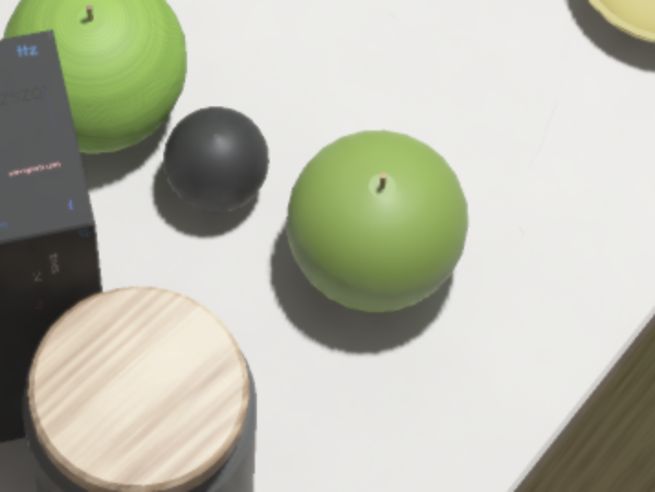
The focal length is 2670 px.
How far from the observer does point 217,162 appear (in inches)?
42.54

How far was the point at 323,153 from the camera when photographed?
1069 mm

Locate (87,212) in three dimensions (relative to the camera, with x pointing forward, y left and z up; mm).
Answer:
(899, 81, 11)

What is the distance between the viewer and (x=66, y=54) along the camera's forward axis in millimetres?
1067

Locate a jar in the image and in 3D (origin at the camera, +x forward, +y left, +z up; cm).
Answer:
(144, 448), at (91.5, 6.3, -7.0)

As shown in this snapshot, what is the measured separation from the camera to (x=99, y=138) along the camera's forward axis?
1084mm

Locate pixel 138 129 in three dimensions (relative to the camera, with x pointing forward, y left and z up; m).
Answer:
(1.087, 0.077, 0.047)

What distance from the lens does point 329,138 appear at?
1.132 m

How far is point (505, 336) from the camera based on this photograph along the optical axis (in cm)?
110.0

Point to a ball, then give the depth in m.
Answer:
[215,158], 1.080 m

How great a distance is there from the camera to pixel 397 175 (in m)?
1.053

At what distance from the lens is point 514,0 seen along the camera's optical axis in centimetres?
116.2

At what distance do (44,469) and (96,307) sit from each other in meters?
0.059
